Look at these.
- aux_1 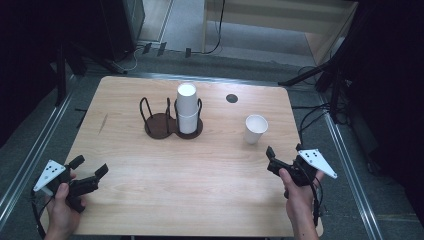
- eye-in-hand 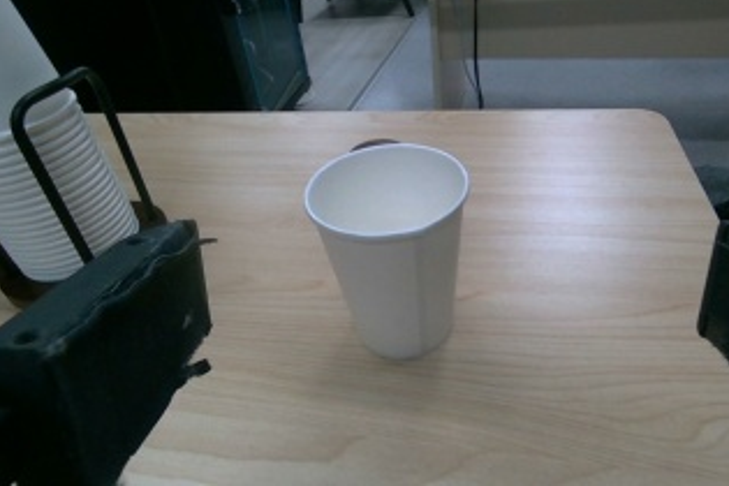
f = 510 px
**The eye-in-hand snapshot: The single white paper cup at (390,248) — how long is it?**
10 centimeters

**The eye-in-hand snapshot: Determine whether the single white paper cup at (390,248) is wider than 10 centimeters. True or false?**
False

